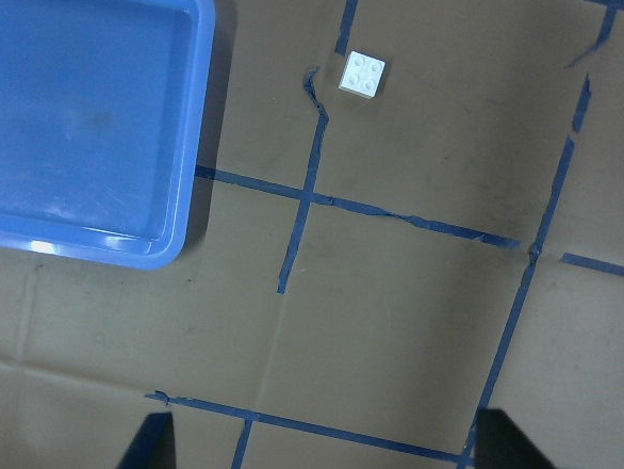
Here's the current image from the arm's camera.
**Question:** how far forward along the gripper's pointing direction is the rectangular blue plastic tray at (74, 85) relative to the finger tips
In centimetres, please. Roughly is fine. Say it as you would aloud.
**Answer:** thirty-two centimetres

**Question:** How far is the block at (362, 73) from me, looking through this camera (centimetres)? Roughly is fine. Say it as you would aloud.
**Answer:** forty-four centimetres

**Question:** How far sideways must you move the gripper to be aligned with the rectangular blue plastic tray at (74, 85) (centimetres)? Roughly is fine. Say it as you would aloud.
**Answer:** left by twenty-one centimetres

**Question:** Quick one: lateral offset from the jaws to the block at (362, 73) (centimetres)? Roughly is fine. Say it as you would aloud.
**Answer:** right by six centimetres

